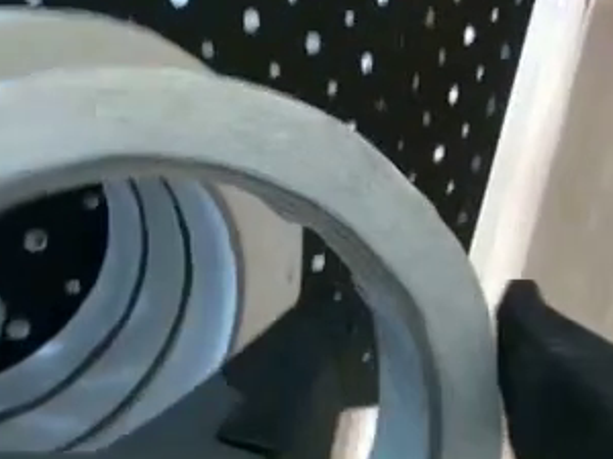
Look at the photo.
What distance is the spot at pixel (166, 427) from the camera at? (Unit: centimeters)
approximately 6.4 cm
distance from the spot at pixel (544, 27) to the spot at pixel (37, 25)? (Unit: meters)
approximately 0.278 m
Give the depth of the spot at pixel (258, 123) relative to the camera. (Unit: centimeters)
approximately 8.6 cm
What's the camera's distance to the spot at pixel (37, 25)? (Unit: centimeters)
approximately 8.6 cm
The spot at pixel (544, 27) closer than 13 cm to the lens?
no
